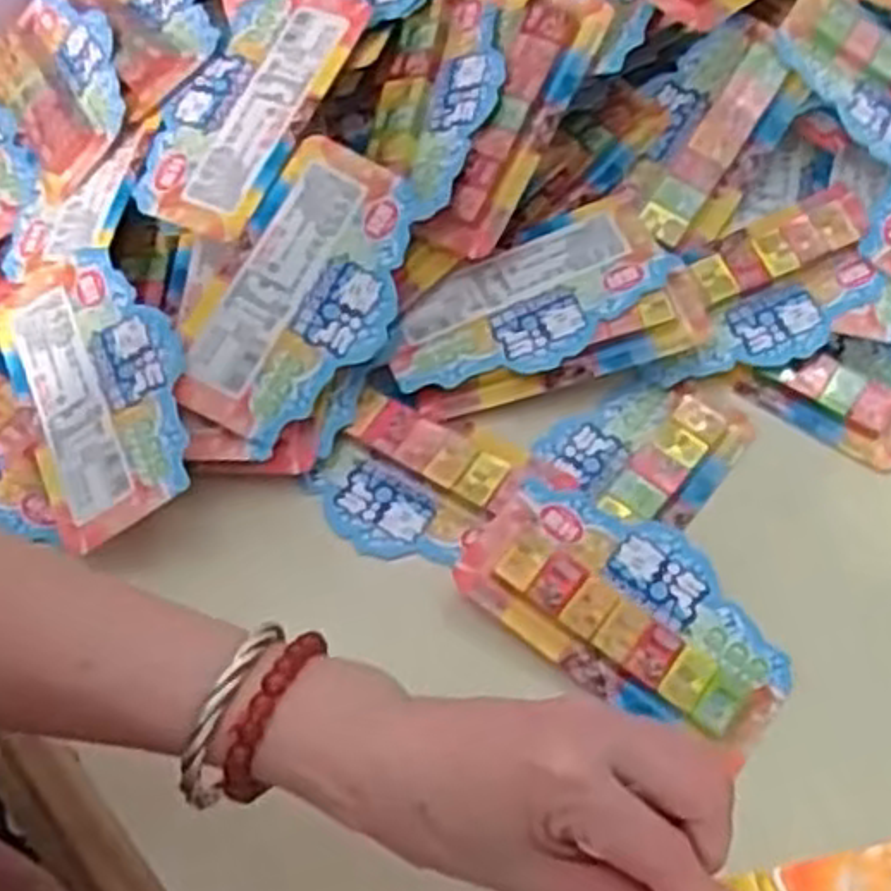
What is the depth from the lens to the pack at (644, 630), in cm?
48.6
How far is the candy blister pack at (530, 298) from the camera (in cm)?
55.6
